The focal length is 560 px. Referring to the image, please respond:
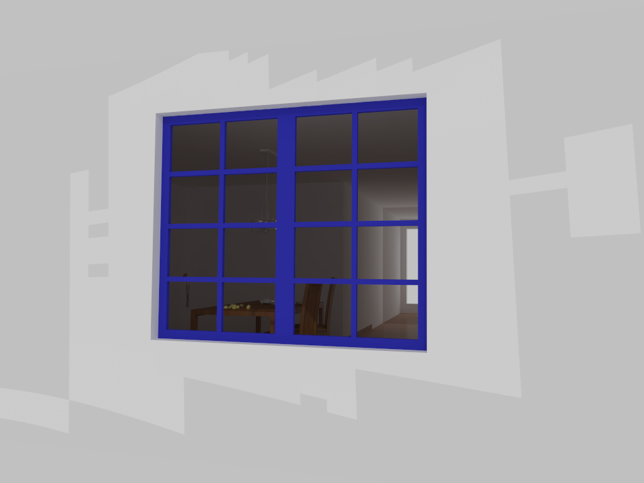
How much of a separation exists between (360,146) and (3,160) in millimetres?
3485

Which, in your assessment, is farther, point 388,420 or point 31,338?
point 31,338

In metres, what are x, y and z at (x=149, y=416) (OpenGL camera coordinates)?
(-1.06, -1.08, -3.45)

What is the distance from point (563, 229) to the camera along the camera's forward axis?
2.87 meters

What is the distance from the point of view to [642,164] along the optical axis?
279 centimetres

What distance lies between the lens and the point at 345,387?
3.13 meters

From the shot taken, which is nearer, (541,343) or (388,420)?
(541,343)

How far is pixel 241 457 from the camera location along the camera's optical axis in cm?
328

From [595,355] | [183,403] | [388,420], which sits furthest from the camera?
[183,403]

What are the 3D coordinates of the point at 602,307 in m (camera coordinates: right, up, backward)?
(1.41, -0.33, -2.80)

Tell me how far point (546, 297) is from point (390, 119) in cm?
257

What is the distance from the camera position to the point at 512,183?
295cm

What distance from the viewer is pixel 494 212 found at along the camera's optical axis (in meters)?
2.97

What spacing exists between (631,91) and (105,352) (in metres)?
3.37

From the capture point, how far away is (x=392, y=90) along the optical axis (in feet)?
10.3

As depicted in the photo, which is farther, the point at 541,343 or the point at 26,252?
the point at 26,252

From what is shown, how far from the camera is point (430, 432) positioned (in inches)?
118

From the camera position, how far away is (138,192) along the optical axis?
3552mm

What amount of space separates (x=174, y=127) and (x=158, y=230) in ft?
6.75

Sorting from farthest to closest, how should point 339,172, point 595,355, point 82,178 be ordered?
1. point 339,172
2. point 82,178
3. point 595,355

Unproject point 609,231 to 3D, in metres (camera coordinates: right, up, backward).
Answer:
(1.45, 0.05, -2.81)

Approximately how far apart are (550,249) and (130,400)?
8.65 ft

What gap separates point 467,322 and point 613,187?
1003mm
